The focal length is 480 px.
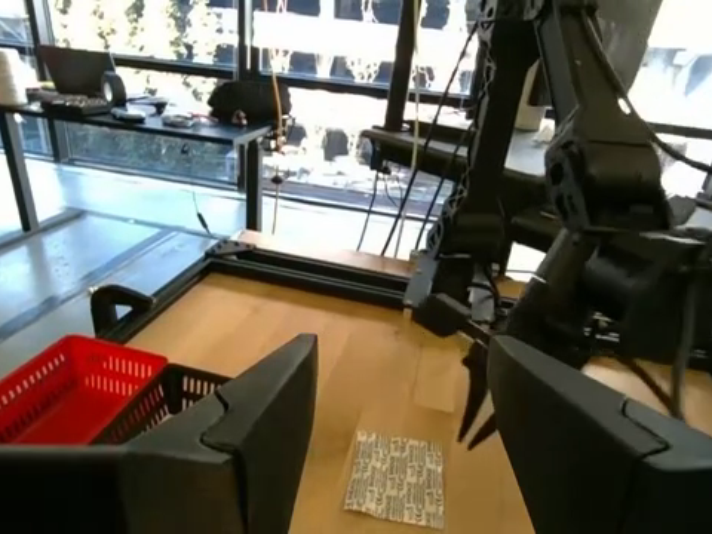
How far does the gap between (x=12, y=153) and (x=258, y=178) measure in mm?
1366

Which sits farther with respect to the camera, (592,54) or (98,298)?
(98,298)

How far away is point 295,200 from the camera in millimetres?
3315

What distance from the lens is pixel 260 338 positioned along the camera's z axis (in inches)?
23.47

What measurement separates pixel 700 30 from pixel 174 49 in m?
3.24

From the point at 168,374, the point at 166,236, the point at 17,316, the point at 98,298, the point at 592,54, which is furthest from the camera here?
the point at 166,236

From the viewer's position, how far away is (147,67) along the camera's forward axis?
327.1cm

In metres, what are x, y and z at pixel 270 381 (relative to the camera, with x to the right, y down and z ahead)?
(-0.014, 0.019, 0.079)

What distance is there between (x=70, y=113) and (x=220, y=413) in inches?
86.98

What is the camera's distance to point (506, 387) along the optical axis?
94mm

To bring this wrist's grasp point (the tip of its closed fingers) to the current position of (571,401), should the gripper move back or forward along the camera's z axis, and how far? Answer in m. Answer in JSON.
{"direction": "back", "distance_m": 0.037}

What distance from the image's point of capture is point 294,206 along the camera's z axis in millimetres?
3204

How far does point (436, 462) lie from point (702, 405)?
355mm

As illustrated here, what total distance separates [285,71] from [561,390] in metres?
3.33

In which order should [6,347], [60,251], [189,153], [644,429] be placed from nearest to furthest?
[644,429] → [6,347] → [60,251] → [189,153]

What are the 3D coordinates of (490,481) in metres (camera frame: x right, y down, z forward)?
(0.121, 0.194, 0.430)

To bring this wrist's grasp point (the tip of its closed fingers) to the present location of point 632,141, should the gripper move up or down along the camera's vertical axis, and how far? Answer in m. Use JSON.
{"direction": "up", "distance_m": 0.114}

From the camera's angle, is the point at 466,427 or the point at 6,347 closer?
the point at 466,427

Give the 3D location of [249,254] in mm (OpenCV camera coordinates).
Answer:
(-171, -20, 775)

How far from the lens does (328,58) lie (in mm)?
3029

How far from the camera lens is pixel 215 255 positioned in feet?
2.46

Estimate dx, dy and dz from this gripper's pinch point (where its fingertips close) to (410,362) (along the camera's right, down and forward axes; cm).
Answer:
(5.5, 9.6, 47.3)

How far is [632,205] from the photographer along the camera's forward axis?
13.72 inches

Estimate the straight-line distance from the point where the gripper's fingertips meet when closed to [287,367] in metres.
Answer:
0.03

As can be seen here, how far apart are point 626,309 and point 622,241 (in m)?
0.06

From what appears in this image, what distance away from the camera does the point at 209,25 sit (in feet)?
10.23
